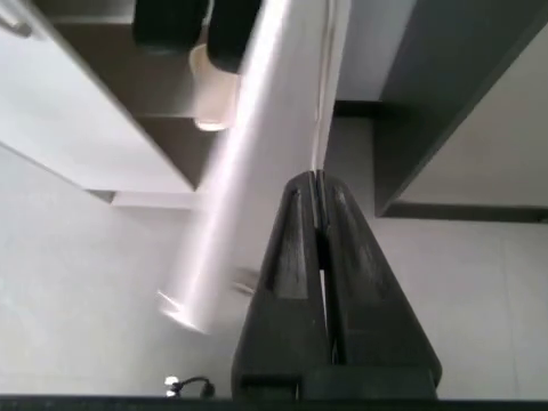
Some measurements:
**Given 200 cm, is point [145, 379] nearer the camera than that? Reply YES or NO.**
YES

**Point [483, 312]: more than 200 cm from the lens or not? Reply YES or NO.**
NO

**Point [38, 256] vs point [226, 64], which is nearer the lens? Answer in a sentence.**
In the depth comparison of point [38, 256] and point [226, 64], the closer one is point [226, 64].

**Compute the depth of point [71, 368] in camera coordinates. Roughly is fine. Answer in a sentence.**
In camera coordinates, point [71, 368] has a depth of 98 cm.

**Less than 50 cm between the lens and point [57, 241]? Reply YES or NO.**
NO

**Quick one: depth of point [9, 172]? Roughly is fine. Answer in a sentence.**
Point [9, 172] sits 112 cm from the camera.

